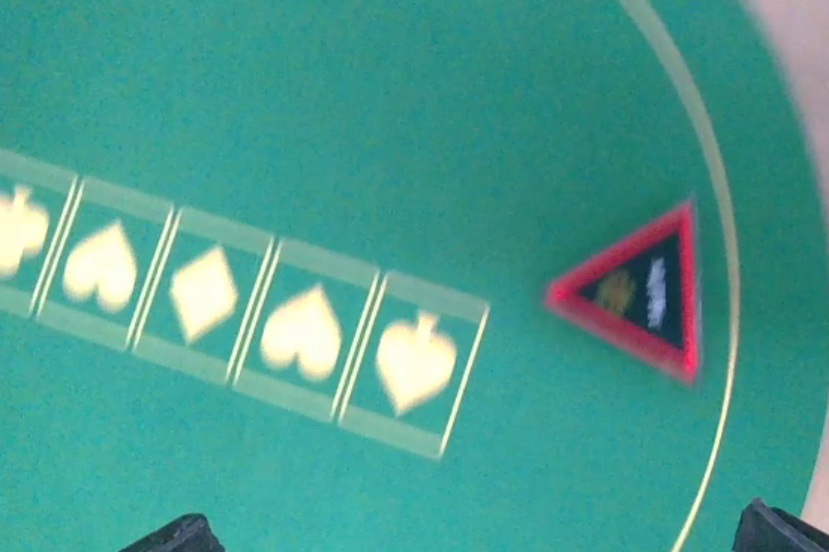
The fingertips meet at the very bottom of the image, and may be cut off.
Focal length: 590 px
the dark triangular marker at x=634, y=294 depth along approach from fingertips	129 millimetres
the dark triangular marker at x=634, y=294 lateral position vs fingertips	56 millimetres to the right
